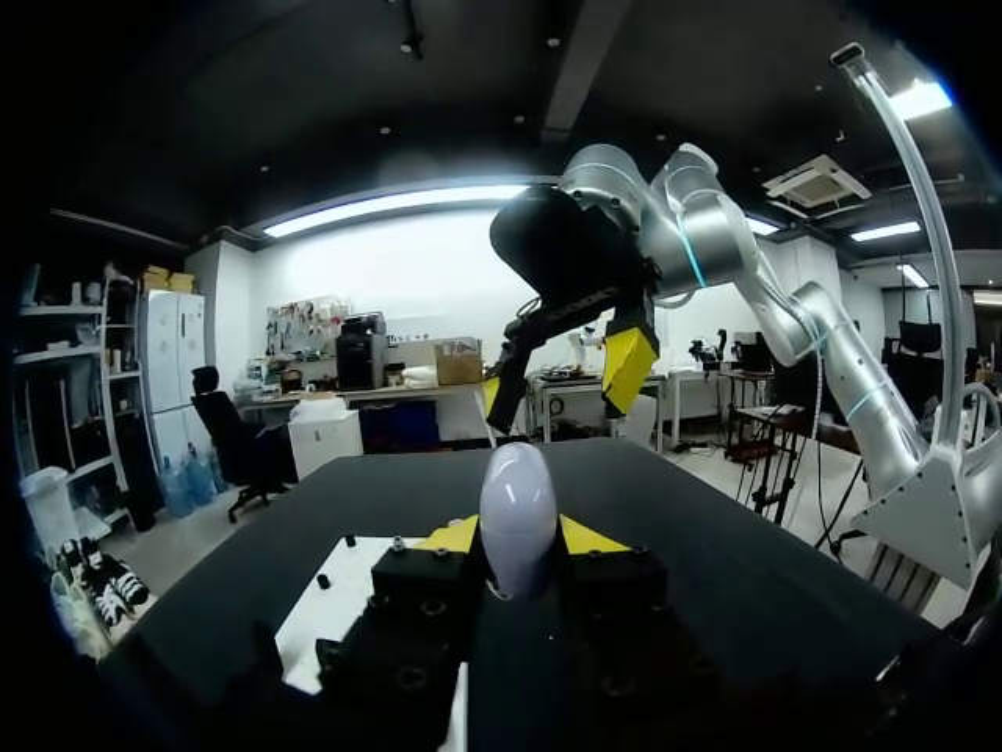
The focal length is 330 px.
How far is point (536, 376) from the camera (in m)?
2.493
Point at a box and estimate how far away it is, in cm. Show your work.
Location: (457, 356)
Edges: (435, 363), (481, 359)
Size in pixels = sqrt((481 - 435)**2 + (363 - 359)**2) = 46 px
Real size ~ 34.0 cm
Depth = focal length * real size / size in pixels = 330 * 34.0 / 46 = 243.9 cm
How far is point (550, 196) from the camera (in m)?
0.196
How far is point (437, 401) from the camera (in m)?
3.054
